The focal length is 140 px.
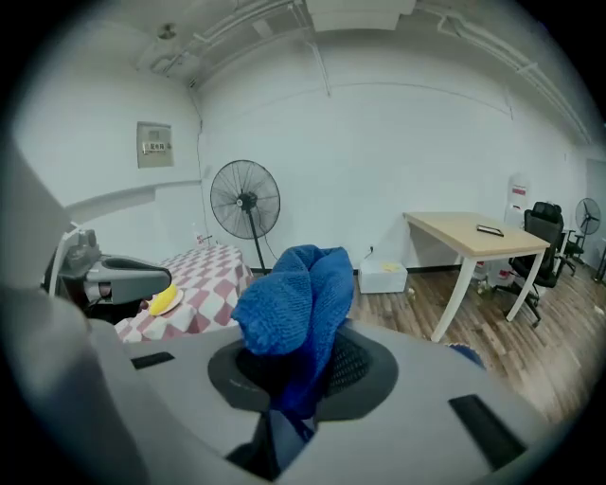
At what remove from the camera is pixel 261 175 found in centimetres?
123.8

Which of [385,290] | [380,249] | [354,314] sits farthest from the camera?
[380,249]

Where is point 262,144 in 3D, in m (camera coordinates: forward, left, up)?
(1.401, 0.496, 1.110)

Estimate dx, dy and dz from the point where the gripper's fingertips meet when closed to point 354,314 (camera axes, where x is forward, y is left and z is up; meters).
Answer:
(1.062, -0.435, -0.585)

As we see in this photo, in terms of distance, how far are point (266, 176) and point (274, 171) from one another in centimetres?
31.0

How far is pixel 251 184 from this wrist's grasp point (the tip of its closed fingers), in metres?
1.428

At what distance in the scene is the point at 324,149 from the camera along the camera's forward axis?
131.0cm

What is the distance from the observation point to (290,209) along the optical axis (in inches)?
63.78

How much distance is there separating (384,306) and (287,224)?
1.352 meters

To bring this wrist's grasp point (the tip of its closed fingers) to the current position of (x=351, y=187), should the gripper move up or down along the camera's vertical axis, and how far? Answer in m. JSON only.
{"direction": "up", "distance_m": 0.625}

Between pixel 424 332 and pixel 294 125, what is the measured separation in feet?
7.414

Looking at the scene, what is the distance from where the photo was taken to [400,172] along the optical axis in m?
1.215

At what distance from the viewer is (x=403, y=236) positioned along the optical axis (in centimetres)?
142.1

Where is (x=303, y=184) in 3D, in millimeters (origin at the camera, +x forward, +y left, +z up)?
(1488, 34, 632)

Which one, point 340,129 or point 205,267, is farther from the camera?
point 340,129

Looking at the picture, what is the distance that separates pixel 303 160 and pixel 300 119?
1.484ft

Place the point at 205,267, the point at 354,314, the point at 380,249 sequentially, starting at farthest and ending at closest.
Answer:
the point at 380,249
the point at 354,314
the point at 205,267

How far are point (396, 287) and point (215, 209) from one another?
198.2cm

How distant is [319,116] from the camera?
46.87 inches

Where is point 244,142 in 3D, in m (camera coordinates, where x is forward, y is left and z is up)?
(1.421, 0.733, 1.185)

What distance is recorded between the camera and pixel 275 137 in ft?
4.444

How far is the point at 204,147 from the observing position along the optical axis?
149.6 centimetres

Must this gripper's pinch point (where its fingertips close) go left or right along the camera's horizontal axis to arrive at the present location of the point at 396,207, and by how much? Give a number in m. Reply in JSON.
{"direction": "right", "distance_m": 0.950}

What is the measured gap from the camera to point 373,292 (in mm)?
1355

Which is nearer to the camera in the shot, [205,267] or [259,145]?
[205,267]

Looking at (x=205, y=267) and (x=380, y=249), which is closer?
(x=205, y=267)

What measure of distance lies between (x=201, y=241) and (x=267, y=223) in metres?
0.660
